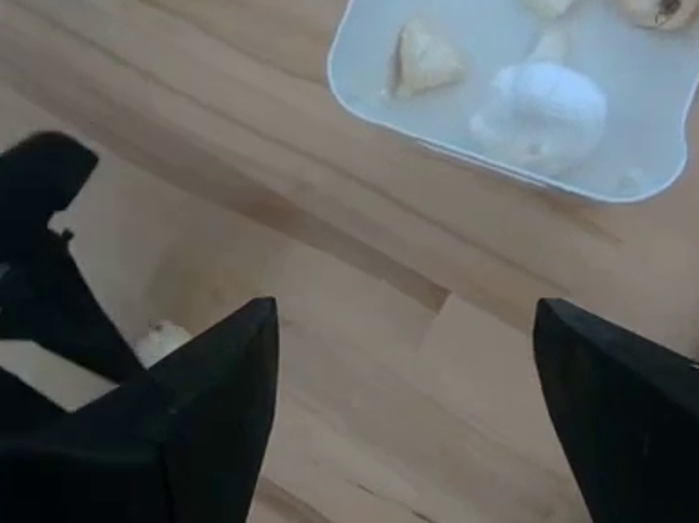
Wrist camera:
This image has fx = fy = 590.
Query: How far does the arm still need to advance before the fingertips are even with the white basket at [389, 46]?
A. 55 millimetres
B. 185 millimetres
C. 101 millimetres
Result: B
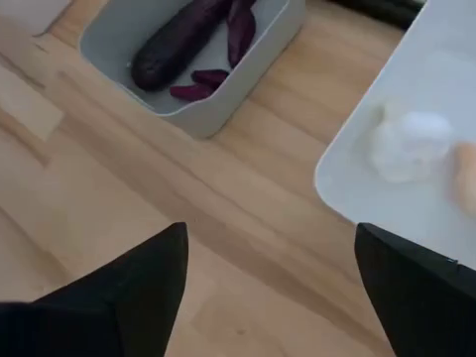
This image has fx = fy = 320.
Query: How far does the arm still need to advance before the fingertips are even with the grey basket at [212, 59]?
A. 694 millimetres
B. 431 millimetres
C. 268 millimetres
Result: C
